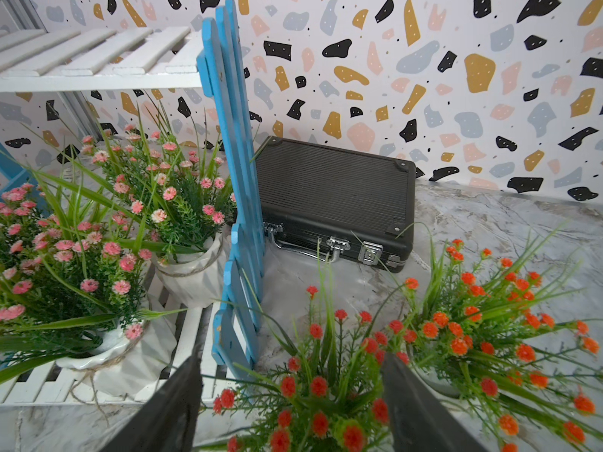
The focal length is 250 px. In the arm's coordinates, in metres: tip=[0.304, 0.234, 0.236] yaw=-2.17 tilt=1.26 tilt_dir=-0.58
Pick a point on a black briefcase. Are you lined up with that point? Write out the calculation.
Black briefcase: pixel (336, 196)
Going straight down, the gripper lands at: (299, 412)
Error right in the picture: about 0.060 m
Error up in the picture: about 0.283 m
Picture right, in the arm's axes = (cos(yaw), sin(yaw)) = (cos(-2.17), sin(-2.17)) = (-0.564, -0.826)
Picture up, in the arm's axes = (-sin(yaw), cos(yaw)) = (0.826, -0.564)
Move = error right * picture right + error up * picture up = 0.060 * (-0.564, -0.826) + 0.283 * (0.826, -0.564) = (0.200, -0.209) m
Target = tip + move = (0.304, 0.234) + (0.200, -0.209) = (0.504, 0.025) m
Distance to move = sqrt(0.200^2 + (-0.209)^2) = 0.289 m
Lined up (within 0.02 m)? 0.289 >= 0.02, so no
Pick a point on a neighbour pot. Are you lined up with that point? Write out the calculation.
Neighbour pot: pixel (190, 277)
Going straight down, the gripper lands at: (299, 412)
Error right in the picture: about -0.122 m
Error up in the picture: about 0.131 m
Picture right, in the arm's axes = (cos(yaw), sin(yaw)) = (cos(-2.17), sin(-2.17)) = (-0.564, -0.826)
Picture up, in the arm's axes = (-sin(yaw), cos(yaw)) = (0.826, -0.564)
Move = error right * picture right + error up * picture up = -0.122 * (-0.564, -0.826) + 0.131 * (0.826, -0.564) = (0.177, 0.027) m
Target = tip + move = (0.304, 0.234) + (0.177, 0.027) = (0.481, 0.261) m
Distance to move = sqrt(0.177^2 + 0.027^2) = 0.179 m
Lined up (within 0.02 m)? 0.179 >= 0.02, so no
